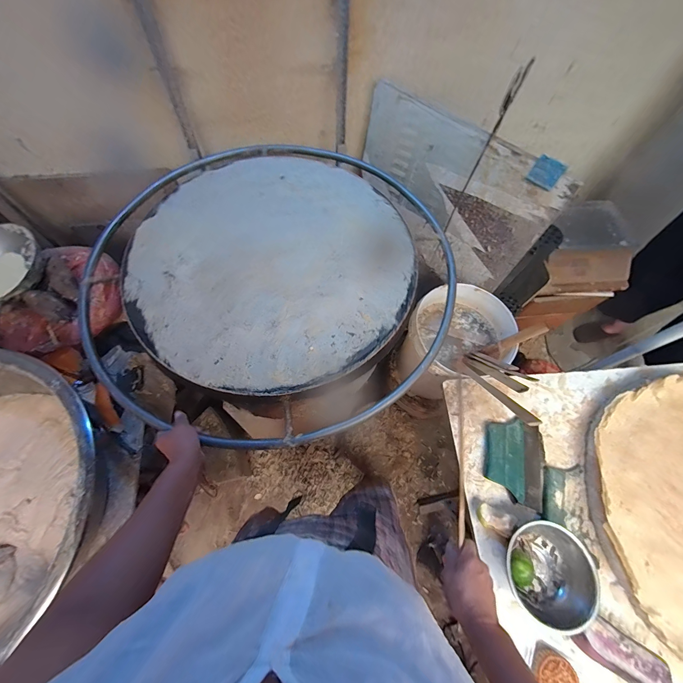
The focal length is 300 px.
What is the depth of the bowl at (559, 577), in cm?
58.5
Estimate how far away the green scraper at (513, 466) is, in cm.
68.6
